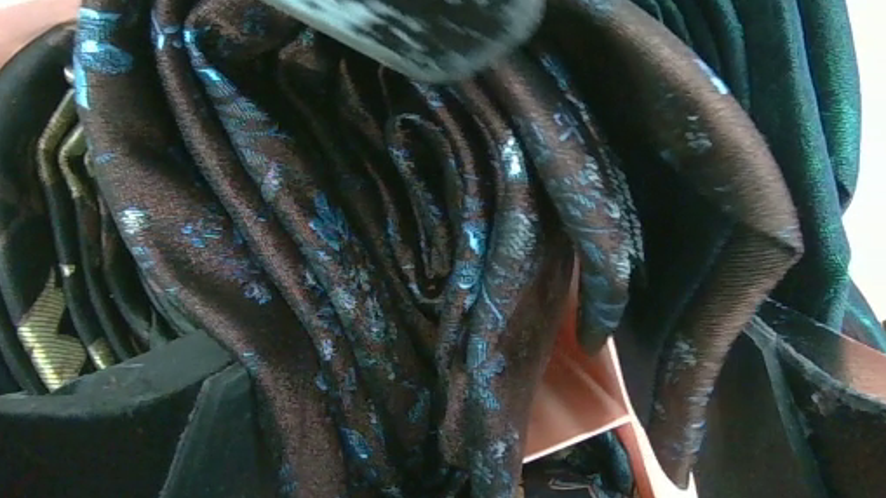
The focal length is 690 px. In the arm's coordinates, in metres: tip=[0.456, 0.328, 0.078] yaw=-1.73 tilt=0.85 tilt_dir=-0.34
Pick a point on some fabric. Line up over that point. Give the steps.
Fabric: at (368, 228)
Where the gripper would land: (512, 256)
Offset right in the image ≈ -0.030 m
Offset up in the image ≈ 0.013 m
Image right, in the arm's axes = (cos(yaw), sin(yaw)) = (cos(-1.73), sin(-1.73)) = (-0.159, -0.987)
Image up, in the arm's axes = (-sin(yaw), cos(yaw)) = (0.987, -0.159)
Move = offset right × image right + offset up × image up = -0.030 × (-0.159, -0.987) + 0.013 × (0.987, -0.159) = (0.018, 0.028) m
Target = tip + move = (0.456, 0.328) + (0.018, 0.028) = (0.474, 0.356) m
Length of the move = √(0.018² + 0.028²) = 0.033 m
Lined up already (within 0.02 m)? 0.033 ≥ 0.02, so no
